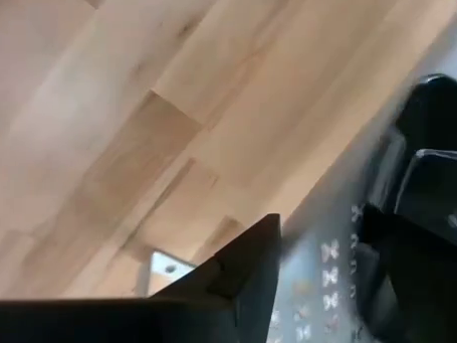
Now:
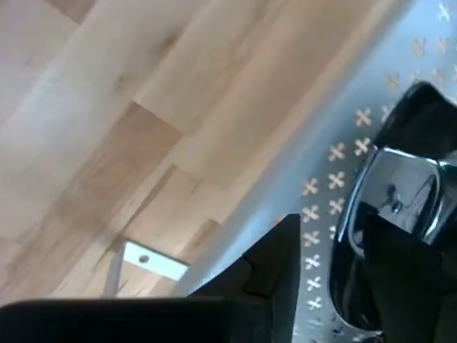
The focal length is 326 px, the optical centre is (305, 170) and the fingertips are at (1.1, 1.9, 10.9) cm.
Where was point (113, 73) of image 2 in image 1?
[130, 61]
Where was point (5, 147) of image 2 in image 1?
[20, 138]
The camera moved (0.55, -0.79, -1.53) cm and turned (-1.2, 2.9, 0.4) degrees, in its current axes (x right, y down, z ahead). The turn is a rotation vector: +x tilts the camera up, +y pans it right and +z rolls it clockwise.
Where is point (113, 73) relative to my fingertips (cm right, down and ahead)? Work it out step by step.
Match in image 1: (130, 61)
Lens distortion: small
Without the rotation = (130, 61) rotated by (1.2, -2.9, -0.4) degrees = (106, 51)
Disparity in y = 51 - 73 = -22 px
Pixels from centre = 51 - 170 = -119 px
Depth = (focal length * move down - pixels from centre * move ahead) / disparity = (326 * (-0.79) - (-119) * (-1.53)) / (-22) = (-257.54 - 182.07) / (-22) = -439.61 / (-22) = 20.0 cm
Right of the camera = (x - centre x) * depth / focal length = (113 - 305) * 20.0 / 326 = -11.8 cm
Down from the camera = (y - centre y) * depth / focal length = (73 - 170) * 20.0 / 326 = -6.0 cm
From the fingertips = (right, down, depth) - fingertips = (-11.8, -6.0, 20.0) - (1.1, 1.9, 10.9) = (-12.9, -7.9, 9.1) cm
Is that point where the fingertips would close? no
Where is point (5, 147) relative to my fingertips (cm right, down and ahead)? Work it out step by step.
Match in image 1: (20, 138)
Lens distortion: small
Without the rotation = (20, 138) rotated by (1.2, -2.9, -0.4) degrees = (-11, 132)
Disparity in x = -11 - 5 = -16 px
Pixels from centre = -11 - 305 = -316 px
Depth = (focal length * move right - pixels from centre * move ahead) / disparity = (326 * 0.55 - (-316) * (-1.53)) / (-16) = (179.3 - 483.48) / (-16) = -304.18 / (-16) = 19.0 cm
Right of the camera ~ -17.8 cm
Down from the camera ~ -1.4 cm
From the fingertips = (right, down, depth) - fingertips = (-17.8, -1.4, 19.0) - (1.1, 1.9, 10.9) = (-18.9, -3.3, 8.1) cm
Is that point where the fingertips would close? no
